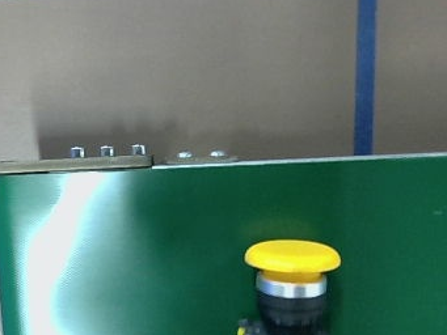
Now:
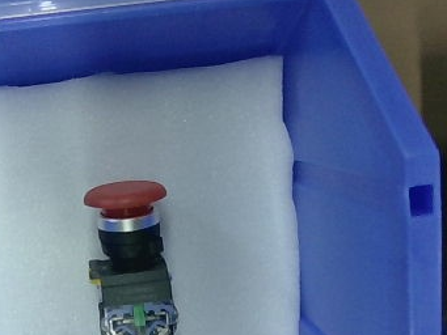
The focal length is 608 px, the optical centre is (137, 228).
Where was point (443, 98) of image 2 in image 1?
hidden
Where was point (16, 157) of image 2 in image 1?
out of view
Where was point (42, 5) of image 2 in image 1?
out of view
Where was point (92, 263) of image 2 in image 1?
out of view
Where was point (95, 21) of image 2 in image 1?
out of view
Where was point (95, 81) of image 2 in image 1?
out of view
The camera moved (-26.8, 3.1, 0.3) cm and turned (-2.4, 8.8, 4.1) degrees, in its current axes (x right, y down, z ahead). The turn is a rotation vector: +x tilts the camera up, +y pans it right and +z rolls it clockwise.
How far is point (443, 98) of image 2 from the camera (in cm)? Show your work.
Same point in image 1: hidden, so can't triangulate
Depth by eye ≈ 33.2 cm
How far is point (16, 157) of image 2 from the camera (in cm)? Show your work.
Same point in image 1: out of view, so can't triangulate
Depth by eye ≈ 29.7 cm
